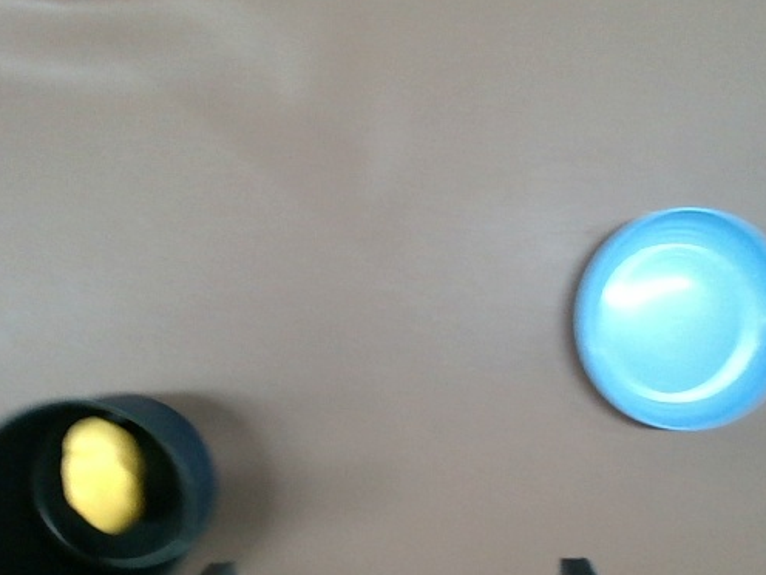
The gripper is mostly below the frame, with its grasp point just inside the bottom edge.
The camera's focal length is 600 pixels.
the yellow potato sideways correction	25 centimetres to the left.
